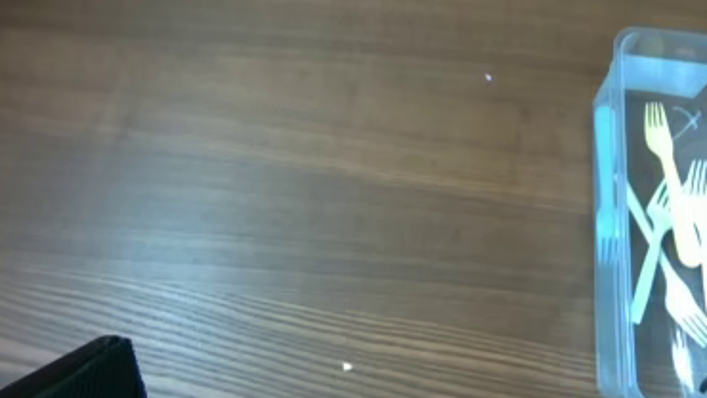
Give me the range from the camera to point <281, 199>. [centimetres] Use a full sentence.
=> Seen from the camera, point <281, 199> lies at a depth of 57.1 cm.
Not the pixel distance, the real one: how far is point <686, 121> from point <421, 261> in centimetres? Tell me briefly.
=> From point <686, 121> to point <421, 261> it is 30.0 cm.
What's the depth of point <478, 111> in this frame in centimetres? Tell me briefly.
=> The image puts point <478, 111> at a depth of 59.1 cm.
